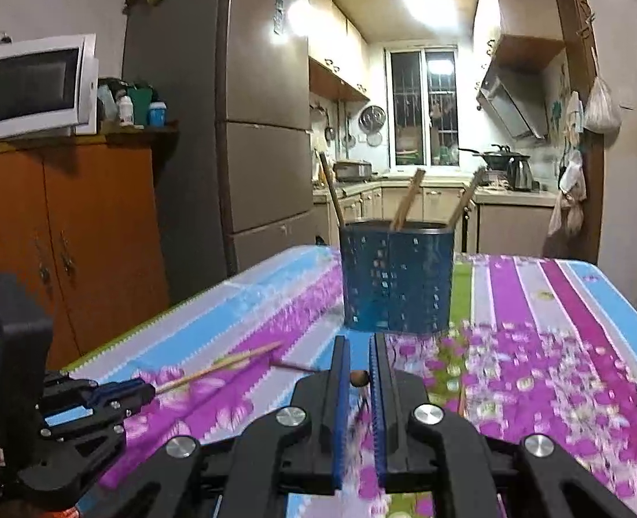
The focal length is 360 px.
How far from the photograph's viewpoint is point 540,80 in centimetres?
183.4

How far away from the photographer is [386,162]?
11.668ft

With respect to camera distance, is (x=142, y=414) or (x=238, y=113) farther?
(x=238, y=113)

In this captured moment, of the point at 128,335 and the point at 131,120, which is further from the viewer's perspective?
the point at 131,120

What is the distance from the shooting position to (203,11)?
3.081 ft

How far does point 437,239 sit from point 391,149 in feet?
11.27

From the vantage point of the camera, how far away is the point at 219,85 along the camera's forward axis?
0.97 m

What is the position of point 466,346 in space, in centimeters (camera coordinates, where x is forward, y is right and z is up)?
(40.1, 18.0, -10.8)

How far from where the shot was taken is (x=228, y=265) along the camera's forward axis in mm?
1116

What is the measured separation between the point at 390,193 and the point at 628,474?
3.21 m

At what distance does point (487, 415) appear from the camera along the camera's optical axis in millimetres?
275

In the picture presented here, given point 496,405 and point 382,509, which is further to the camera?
point 496,405

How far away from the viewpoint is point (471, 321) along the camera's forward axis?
46.0 centimetres

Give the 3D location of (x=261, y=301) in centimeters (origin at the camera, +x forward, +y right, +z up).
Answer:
(60.5, -9.8, -7.2)

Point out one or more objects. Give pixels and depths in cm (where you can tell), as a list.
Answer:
- blue perforated utensil holder (395,275): 43.0 cm
- chopstick (358,378)

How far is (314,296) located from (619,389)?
48.0cm

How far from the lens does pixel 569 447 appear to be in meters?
0.21

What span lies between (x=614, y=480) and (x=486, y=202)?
1.65m
